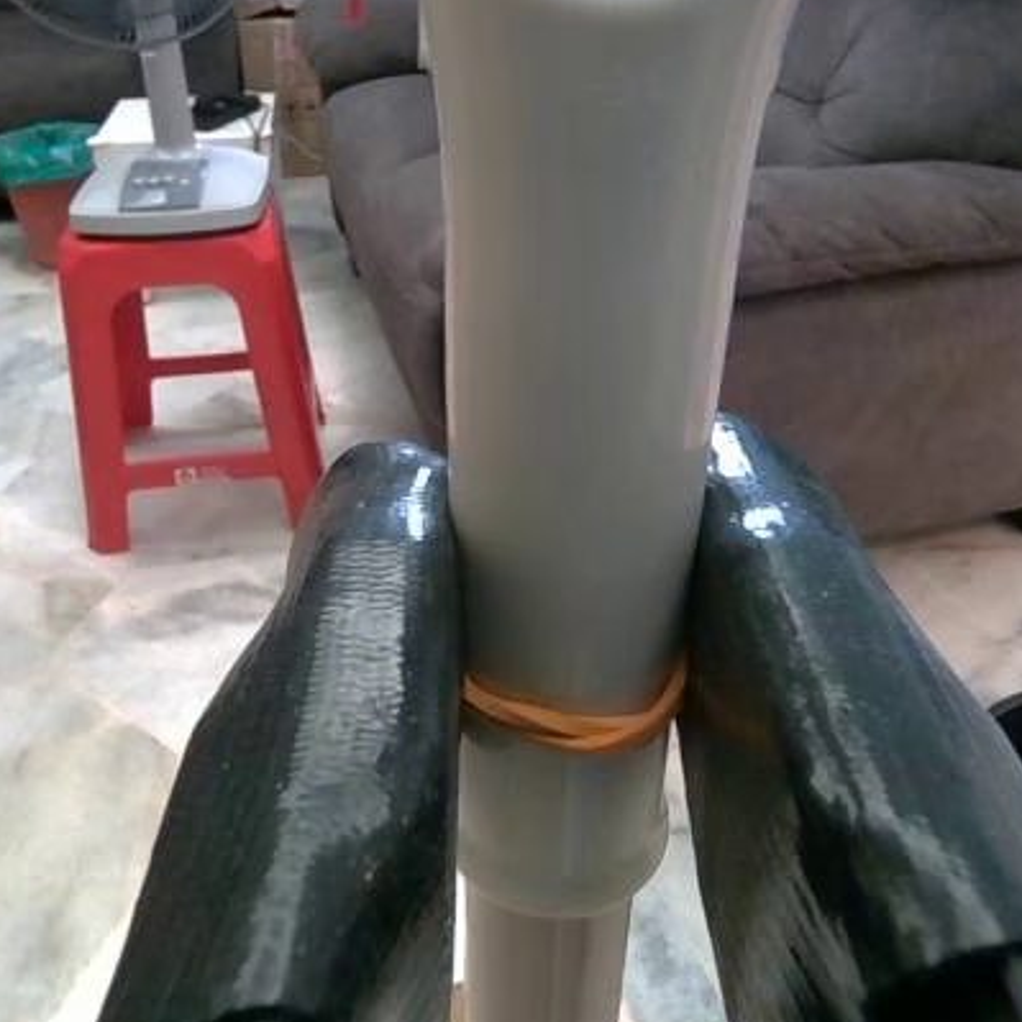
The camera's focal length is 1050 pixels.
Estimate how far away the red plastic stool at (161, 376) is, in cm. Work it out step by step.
Actual span ≈ 28.8 cm
Endpoints: (71, 392), (309, 351)
Span in the image = √((309 − 71)² + (392 − 351)²) = 242 px
Distance = focal length × actual span ÷ span in the image = 1050 × 28.8 ÷ 242 = 125.0 cm
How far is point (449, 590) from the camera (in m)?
0.07
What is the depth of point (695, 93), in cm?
6.2
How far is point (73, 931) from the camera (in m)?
0.92
